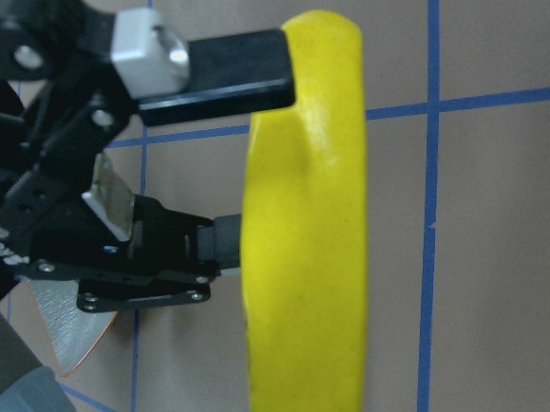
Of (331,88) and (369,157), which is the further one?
(369,157)

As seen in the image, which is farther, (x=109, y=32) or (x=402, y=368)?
(x=402, y=368)

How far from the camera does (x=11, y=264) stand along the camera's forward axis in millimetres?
191

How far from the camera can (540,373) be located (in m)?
0.333

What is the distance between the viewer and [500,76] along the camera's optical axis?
0.357 metres

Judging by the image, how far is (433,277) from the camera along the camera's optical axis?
0.382 m

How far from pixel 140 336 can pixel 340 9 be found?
490 millimetres

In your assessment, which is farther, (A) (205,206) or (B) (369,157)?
(A) (205,206)

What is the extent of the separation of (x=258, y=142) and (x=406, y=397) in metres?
0.334

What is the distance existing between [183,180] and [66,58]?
466 mm

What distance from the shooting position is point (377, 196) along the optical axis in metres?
0.415

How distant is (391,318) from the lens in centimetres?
40.2

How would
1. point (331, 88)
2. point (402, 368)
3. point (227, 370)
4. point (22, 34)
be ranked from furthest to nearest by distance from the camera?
point (227, 370) > point (402, 368) > point (331, 88) > point (22, 34)

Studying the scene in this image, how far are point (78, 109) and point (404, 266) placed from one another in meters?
0.333

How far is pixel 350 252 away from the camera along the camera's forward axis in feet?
0.451

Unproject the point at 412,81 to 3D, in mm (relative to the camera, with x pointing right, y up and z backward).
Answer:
(124, 113, -399)

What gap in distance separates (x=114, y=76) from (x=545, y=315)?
348 millimetres

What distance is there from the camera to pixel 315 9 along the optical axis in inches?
18.17

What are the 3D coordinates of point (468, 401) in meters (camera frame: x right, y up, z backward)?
(0.159, -0.161, -0.362)

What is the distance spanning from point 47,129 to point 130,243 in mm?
76

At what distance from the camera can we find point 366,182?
14.0 centimetres

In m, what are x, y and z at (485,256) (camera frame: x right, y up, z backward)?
(0.171, -0.041, -0.359)

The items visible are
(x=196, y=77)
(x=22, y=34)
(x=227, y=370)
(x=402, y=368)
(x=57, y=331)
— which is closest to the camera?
(x=22, y=34)
